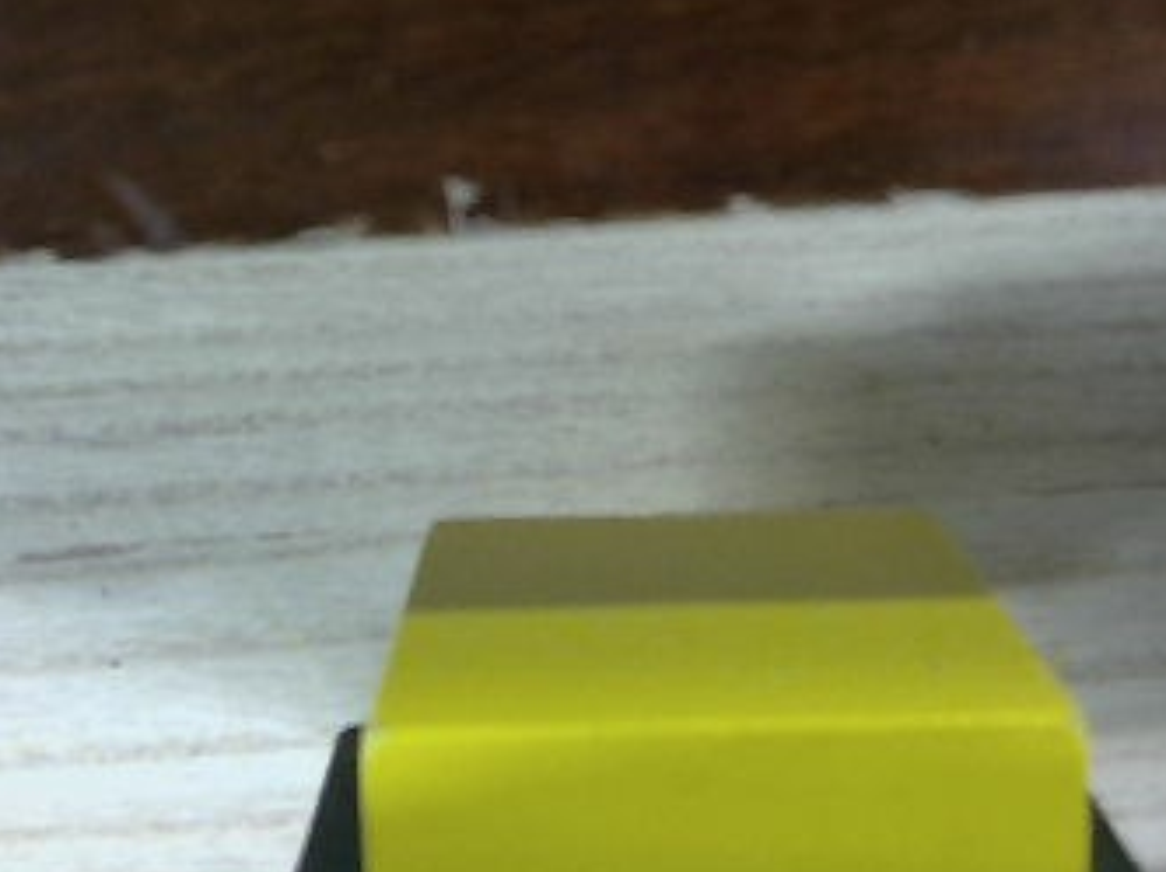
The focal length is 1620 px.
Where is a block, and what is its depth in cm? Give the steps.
Location: (726, 786)
Edges: (362, 784), (1083, 784)
Apparent size = 1083 − 362 = 721 px
Real size ≈ 5.1 cm
Distance from the camera = focal length × real size ÷ apparent size = 1620 × 5.1 ÷ 721 = 11.5 cm
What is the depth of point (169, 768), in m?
0.20
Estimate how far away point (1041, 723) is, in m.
0.12
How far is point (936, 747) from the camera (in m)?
0.11
